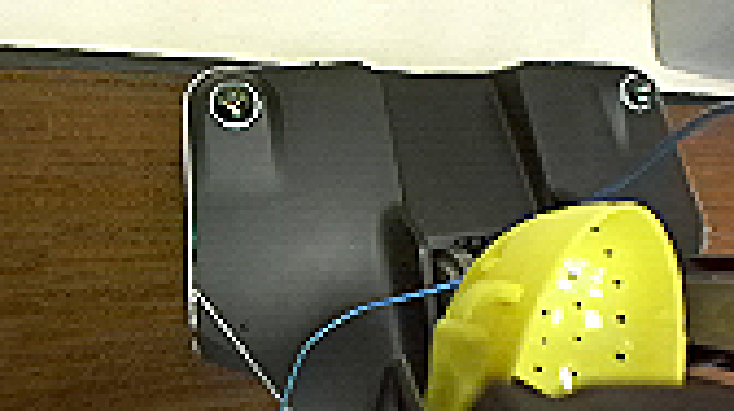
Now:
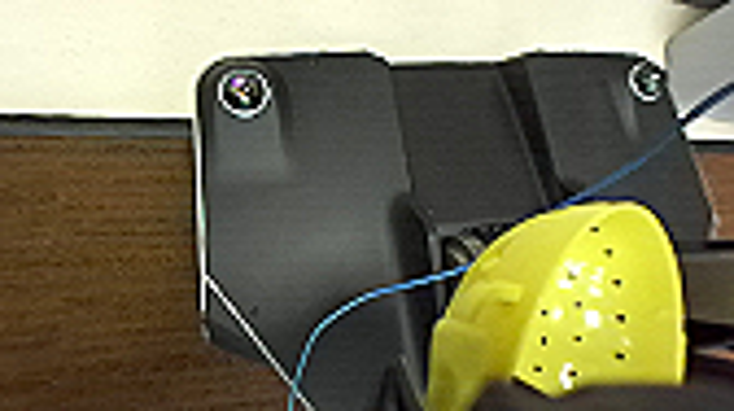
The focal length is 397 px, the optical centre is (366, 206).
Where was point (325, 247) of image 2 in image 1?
[316, 260]
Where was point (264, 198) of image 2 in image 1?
[255, 212]
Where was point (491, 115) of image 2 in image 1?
[483, 127]
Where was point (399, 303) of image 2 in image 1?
[391, 317]
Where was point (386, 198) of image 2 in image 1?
[378, 211]
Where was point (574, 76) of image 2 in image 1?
[565, 88]
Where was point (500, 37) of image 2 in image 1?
[493, 46]
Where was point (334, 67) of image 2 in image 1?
[326, 80]
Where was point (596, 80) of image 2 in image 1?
[588, 92]
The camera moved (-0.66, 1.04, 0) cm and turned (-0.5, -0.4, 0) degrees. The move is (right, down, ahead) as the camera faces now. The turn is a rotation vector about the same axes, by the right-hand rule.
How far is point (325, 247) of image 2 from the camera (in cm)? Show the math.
Same point in image 1: (316, 260)
Lens distortion: small
With the camera's turn undone = (316, 260) rotated by (0.5, 0.4, 0) degrees = (319, 256)
Shift in y = 256 - 247 = 9 px, too small to triangulate
Depth by eye ~ 41.2 cm
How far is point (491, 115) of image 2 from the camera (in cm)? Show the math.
Same point in image 1: (483, 127)
Lens distortion: small
With the camera's turn undone = (483, 127) rotated by (0.5, 0.4, 0) degrees = (486, 123)
Shift in y = 123 - 115 = 8 px, too small to triangulate
Depth by eye ~ 53.5 cm
